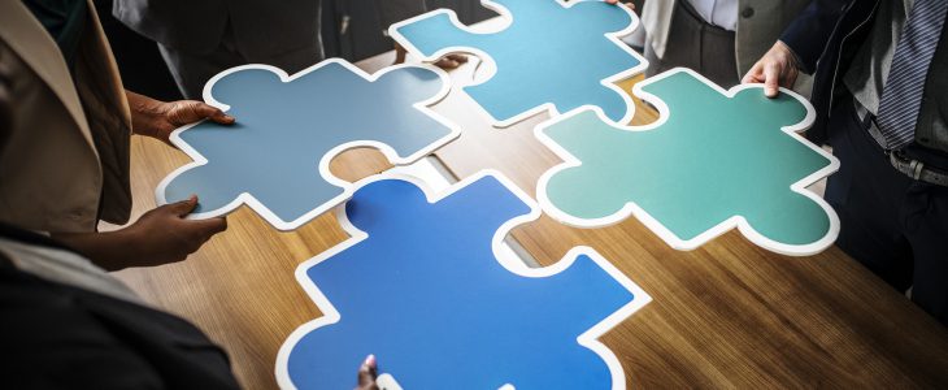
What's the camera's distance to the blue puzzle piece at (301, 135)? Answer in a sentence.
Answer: The distance between the lens and the blue puzzle piece at (301, 135) is 159.1 cm.
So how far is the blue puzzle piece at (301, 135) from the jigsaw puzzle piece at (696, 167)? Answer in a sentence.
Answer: The actual distance between the blue puzzle piece at (301, 135) and the jigsaw puzzle piece at (696, 167) is close to 64.2 cm.
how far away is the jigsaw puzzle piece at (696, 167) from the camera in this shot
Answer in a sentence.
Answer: The jigsaw puzzle piece at (696, 167) lies at roughly 154.5 cm from the camera.
